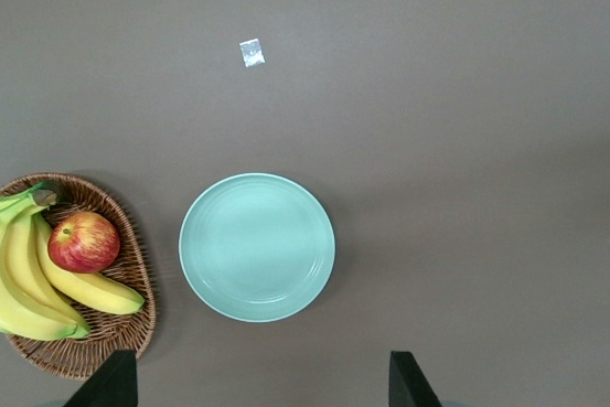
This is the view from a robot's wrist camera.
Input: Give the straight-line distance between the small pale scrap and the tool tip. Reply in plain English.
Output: Right now, the small pale scrap is 17 inches from the gripper tips.
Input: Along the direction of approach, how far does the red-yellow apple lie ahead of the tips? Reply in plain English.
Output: To be level with the red-yellow apple, the gripper must still advance 13 inches.
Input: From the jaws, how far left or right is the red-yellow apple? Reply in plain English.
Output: Seen from the wrist camera, the red-yellow apple is offset from the fingertips by 9 inches to the left.
